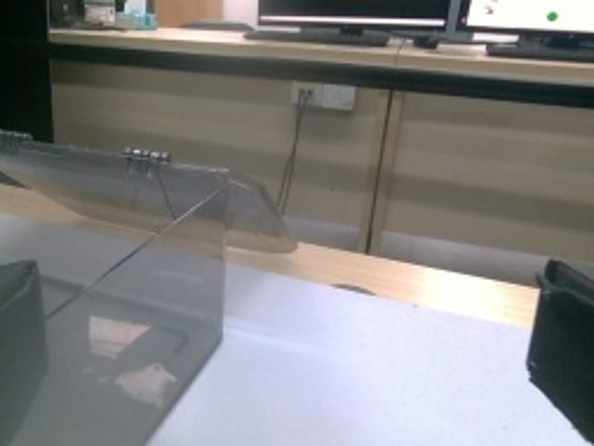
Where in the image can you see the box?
(36, 280)

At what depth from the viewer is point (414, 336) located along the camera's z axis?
0.316 m

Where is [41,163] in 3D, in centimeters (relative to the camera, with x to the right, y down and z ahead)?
(-16.5, -3.9, 31.3)

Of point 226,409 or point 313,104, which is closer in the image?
point 226,409

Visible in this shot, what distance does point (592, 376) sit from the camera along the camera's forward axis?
0.081 m

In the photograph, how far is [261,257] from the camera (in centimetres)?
43.1

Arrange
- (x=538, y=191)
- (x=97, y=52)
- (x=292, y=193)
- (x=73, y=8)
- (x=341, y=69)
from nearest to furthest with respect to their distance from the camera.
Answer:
1. (x=341, y=69)
2. (x=97, y=52)
3. (x=538, y=191)
4. (x=292, y=193)
5. (x=73, y=8)

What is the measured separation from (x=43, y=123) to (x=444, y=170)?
1.073m

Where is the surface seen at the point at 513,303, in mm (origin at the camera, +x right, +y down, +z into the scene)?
(162, 62, 404)

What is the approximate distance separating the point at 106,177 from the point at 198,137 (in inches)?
50.42

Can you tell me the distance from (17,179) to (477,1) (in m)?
1.521

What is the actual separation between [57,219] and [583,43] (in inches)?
62.00

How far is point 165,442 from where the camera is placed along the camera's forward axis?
22.3 centimetres

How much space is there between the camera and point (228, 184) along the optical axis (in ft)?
0.859

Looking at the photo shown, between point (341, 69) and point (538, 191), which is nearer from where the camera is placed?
point (341, 69)

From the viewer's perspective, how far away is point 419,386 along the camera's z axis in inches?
10.83

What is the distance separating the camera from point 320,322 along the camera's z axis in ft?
1.054

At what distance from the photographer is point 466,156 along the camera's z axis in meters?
1.409
